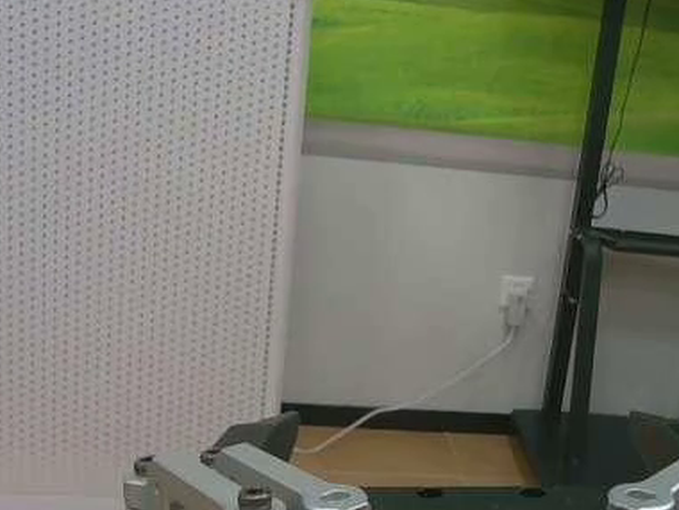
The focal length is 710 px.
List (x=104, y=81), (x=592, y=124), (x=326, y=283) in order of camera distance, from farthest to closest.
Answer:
1. (x=326, y=283)
2. (x=592, y=124)
3. (x=104, y=81)

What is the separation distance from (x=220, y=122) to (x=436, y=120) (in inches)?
26.50

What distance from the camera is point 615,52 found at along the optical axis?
59.09 inches

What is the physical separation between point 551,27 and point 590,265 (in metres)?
0.575

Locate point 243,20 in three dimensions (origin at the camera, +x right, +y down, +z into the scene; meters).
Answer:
(-0.143, -0.358, 1.102)

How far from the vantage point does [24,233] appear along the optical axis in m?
1.164

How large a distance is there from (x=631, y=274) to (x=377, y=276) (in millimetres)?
653

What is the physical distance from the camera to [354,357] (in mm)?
1766

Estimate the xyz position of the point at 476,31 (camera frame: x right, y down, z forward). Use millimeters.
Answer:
(318, -520, 1608)

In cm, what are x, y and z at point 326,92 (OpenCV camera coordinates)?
(-2.7, -37.4, 163.7)

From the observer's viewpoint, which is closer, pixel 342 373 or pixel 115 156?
pixel 115 156

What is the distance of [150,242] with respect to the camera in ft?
3.831

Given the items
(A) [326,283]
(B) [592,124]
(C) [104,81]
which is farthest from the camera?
(A) [326,283]

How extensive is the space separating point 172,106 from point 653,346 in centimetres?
134.2

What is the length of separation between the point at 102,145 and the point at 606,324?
4.146 feet

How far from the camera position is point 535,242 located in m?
1.709

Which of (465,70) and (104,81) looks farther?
(465,70)

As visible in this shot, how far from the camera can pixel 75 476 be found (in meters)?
1.247

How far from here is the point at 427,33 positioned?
5.283 ft

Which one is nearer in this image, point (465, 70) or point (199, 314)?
point (199, 314)

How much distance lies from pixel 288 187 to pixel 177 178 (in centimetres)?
17.2

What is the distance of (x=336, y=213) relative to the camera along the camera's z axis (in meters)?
1.694

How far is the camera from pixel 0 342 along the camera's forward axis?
1.199 m
